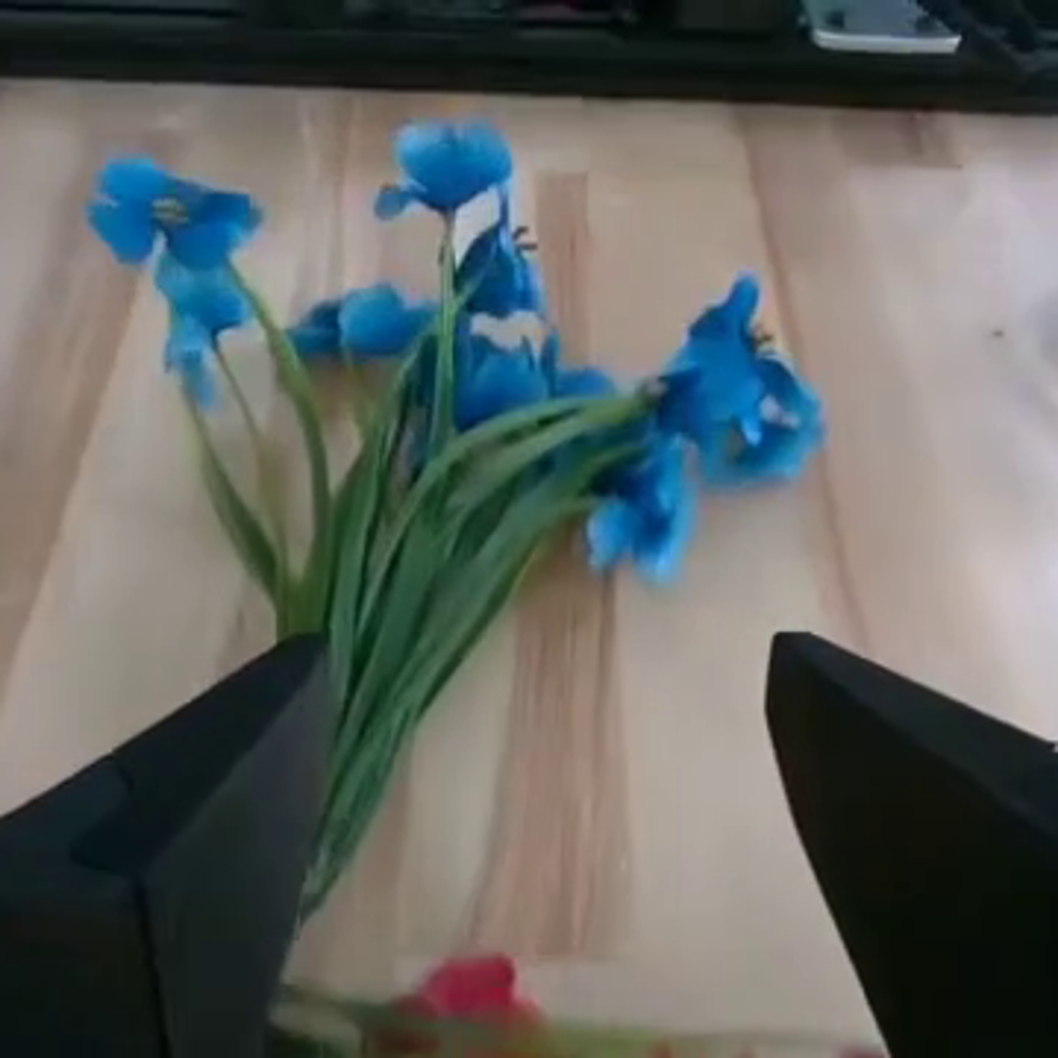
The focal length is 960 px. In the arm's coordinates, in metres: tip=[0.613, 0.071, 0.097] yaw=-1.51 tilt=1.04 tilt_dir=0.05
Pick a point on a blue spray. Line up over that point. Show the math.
Blue spray: pixel (462, 383)
Going straight down, the gripper lands at: (534, 915)
Offset right in the image ≈ -0.015 m
Offset up in the image ≈ 0.116 m
Image right, in the arm's axes = (cos(yaw), sin(yaw)) = (cos(-1.51), sin(-1.51)) = (0.061, -0.998)
Image up, in the arm's axes = (-sin(yaw), cos(yaw)) = (0.998, 0.061)
Move = offset right * image right + offset up * image up = -0.015 * (0.061, -0.998) + 0.116 * (0.998, 0.061) = (0.115, 0.022) m
New position = tip + move = (0.613, 0.071) + (0.115, 0.022) = (0.728, 0.093) m
Distance to move = sqrt(0.115^2 + 0.022^2) = 0.117 m
Lined up to begin with (within 0.02 m)? 0.117 >= 0.02, so no
